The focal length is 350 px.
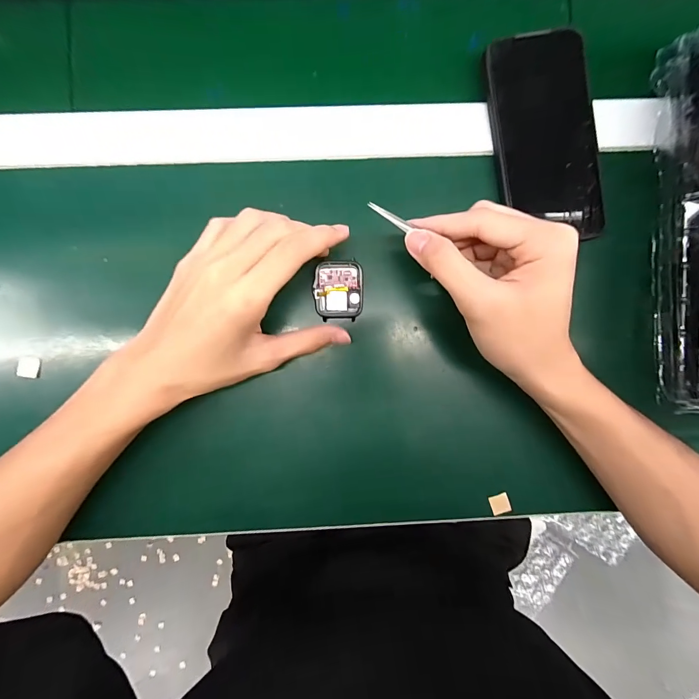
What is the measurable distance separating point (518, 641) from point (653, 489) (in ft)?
1.017

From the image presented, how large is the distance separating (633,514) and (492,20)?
2.056 ft

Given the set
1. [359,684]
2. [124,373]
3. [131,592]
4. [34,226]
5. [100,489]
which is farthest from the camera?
[131,592]

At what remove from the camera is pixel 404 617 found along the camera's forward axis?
445 millimetres

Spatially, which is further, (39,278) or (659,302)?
(39,278)

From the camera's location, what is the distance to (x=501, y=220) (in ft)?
0.695

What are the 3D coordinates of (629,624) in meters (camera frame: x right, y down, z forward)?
(0.810, 0.795, 1.002)

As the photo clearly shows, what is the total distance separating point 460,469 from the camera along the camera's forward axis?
33.5cm

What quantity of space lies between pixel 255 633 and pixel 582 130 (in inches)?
23.65

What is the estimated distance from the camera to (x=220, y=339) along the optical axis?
22.0cm

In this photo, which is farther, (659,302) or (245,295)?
(659,302)

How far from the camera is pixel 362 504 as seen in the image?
1.133 feet

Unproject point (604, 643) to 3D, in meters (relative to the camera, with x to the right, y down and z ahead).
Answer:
(0.779, 0.899, 1.061)

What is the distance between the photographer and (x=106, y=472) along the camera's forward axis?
266 millimetres

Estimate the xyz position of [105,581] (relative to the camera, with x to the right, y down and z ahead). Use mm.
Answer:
(-711, 677, 1010)

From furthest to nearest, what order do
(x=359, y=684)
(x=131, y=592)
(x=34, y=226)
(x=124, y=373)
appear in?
(x=131, y=592)
(x=34, y=226)
(x=359, y=684)
(x=124, y=373)

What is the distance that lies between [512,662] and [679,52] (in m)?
0.617

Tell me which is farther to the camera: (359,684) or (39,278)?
(39,278)

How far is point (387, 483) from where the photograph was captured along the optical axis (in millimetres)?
348

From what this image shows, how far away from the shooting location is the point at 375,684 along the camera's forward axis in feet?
1.336

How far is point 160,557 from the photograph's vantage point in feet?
3.344

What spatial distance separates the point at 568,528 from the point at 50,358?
1203mm

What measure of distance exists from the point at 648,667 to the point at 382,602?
1099mm
